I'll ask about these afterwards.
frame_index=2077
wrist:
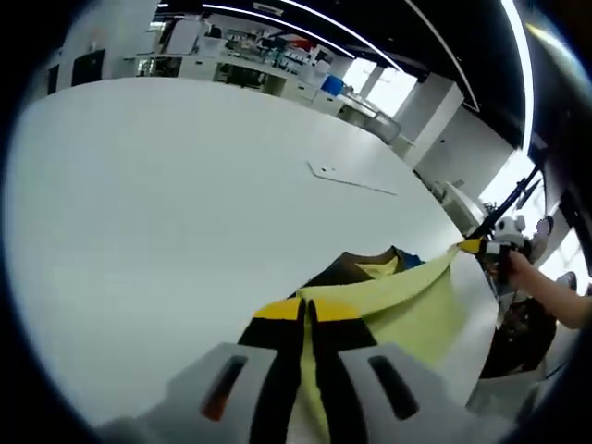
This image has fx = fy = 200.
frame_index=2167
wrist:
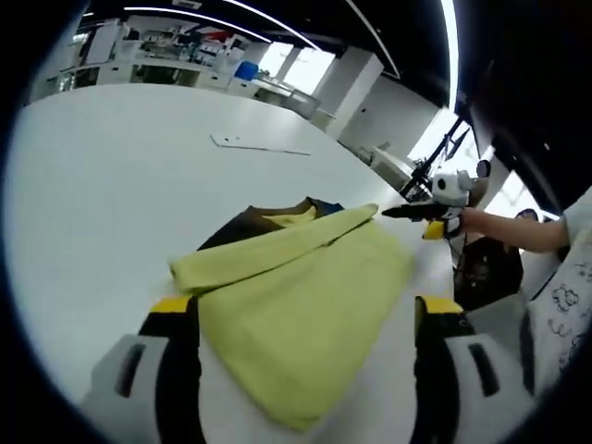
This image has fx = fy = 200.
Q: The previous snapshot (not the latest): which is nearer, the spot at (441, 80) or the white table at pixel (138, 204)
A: the white table at pixel (138, 204)
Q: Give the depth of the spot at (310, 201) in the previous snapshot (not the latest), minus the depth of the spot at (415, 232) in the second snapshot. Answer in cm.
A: -22.0 cm
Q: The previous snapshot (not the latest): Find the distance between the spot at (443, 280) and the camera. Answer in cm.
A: 32.0 cm
